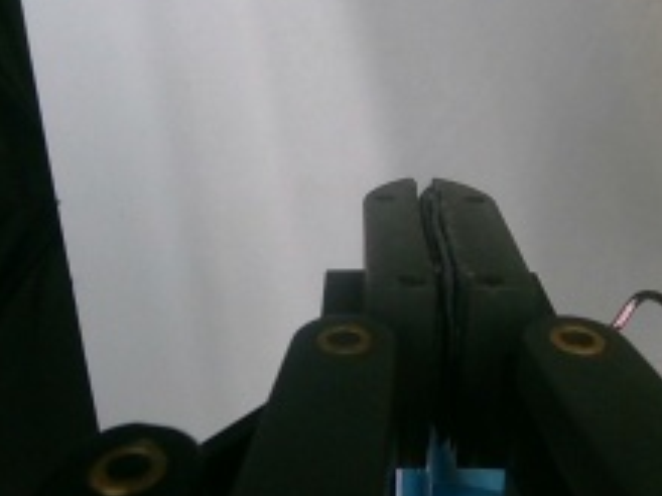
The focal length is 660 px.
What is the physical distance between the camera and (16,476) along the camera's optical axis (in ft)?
1.22

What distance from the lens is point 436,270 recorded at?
0.300 ft

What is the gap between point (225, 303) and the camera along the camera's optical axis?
0.30 meters

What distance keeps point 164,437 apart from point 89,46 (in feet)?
0.92

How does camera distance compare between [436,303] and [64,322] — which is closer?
[436,303]

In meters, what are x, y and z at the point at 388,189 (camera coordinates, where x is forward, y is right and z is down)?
(0.137, 0.012, -0.012)

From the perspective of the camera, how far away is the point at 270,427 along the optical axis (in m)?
0.06

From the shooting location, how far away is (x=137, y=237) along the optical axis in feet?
0.99

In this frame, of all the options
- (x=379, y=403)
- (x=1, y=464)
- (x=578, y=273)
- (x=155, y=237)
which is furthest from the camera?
(x=1, y=464)

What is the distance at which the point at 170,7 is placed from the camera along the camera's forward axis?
301mm

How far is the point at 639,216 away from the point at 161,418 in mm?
226

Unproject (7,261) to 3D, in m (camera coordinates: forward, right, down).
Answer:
(0.377, -0.180, 0.007)

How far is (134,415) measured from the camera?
299mm

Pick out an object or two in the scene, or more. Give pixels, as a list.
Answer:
- little metal ring (654, 328)

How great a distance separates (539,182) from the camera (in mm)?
280

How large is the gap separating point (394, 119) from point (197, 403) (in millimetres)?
152

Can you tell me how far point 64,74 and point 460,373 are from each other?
27.8 centimetres

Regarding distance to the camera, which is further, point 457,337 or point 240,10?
point 240,10
